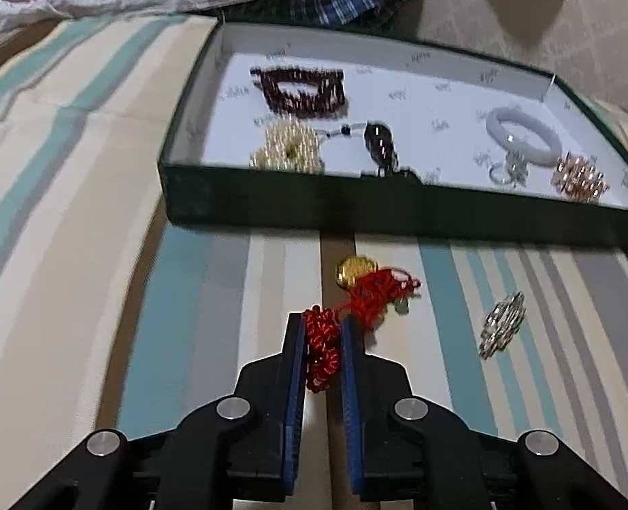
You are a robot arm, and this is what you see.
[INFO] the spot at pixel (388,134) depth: 24.7 centimeters
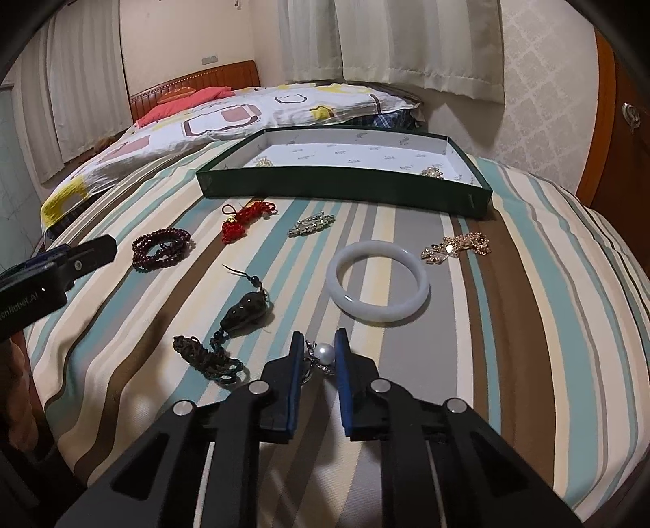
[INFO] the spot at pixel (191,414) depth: 6.0 centimeters
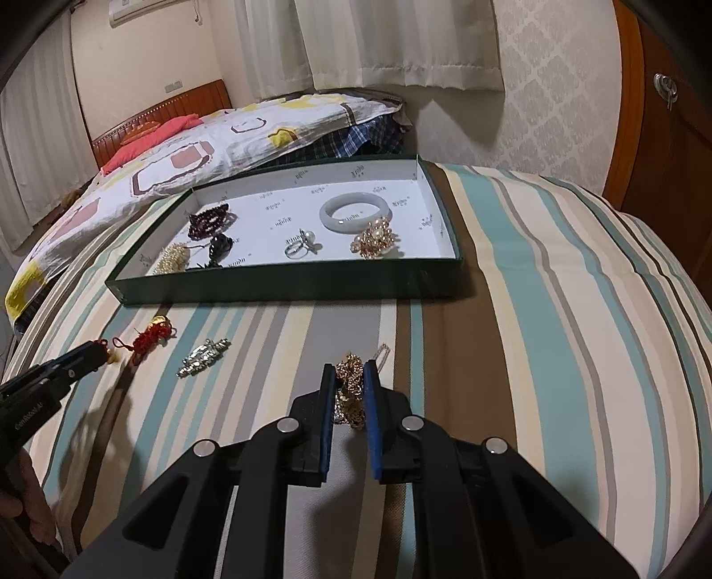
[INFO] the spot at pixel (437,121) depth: 72.1 centimeters
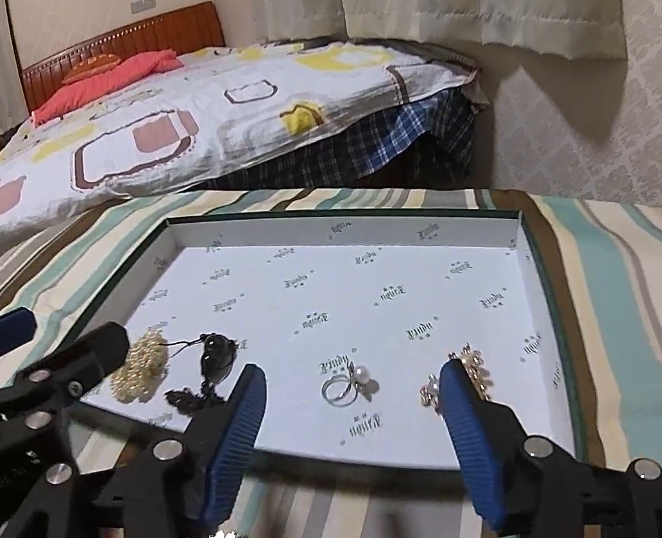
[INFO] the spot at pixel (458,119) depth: 89.9 centimeters
